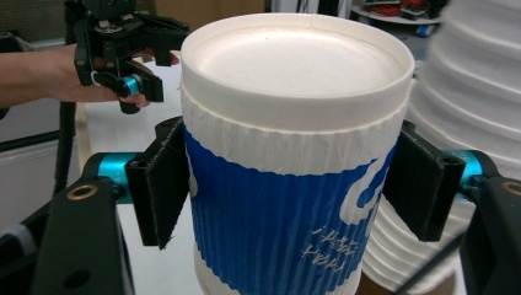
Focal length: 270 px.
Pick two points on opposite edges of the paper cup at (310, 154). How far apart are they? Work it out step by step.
Real size ~ 5.9 cm
Endpoints: (188, 154), (392, 154)
Size in pixels = 392 - 188 = 204 px
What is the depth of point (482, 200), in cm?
6.7
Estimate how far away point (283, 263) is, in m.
0.080
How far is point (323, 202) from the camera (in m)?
0.069
